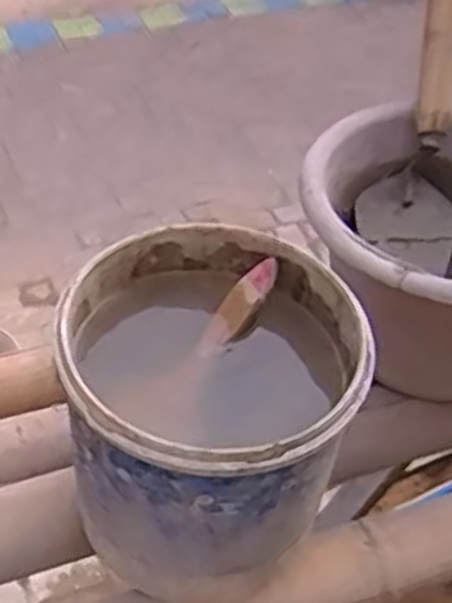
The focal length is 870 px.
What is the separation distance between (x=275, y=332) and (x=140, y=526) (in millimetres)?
163

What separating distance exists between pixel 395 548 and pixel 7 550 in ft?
0.92

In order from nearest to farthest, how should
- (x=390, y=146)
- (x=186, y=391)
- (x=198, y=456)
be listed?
(x=198, y=456), (x=186, y=391), (x=390, y=146)

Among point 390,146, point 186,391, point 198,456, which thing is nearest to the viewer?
point 198,456

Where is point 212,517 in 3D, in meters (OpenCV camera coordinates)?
(-0.008, 0.123, 0.490)

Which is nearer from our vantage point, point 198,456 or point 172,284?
point 198,456

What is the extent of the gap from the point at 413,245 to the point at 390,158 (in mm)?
73

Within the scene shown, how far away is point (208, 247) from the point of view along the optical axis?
0.57 m

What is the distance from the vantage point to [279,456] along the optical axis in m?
0.45

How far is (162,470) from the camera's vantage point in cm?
46.0

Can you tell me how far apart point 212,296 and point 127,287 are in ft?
0.18

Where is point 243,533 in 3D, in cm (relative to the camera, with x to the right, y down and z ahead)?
(1.0, 13.6, 50.1)

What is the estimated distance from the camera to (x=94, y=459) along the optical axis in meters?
0.50

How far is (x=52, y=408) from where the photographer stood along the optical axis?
68.2cm

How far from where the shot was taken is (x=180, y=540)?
508 mm

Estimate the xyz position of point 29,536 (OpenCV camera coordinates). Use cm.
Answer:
(-14.4, 17.2, 62.2)

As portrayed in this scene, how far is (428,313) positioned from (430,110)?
203 millimetres

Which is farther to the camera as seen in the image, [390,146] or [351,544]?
[390,146]

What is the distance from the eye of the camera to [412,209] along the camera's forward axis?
742 mm

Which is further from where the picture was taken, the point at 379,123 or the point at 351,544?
the point at 379,123

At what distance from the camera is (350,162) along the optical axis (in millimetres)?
702

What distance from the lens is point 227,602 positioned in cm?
58.0

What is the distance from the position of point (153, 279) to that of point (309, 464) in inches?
6.45
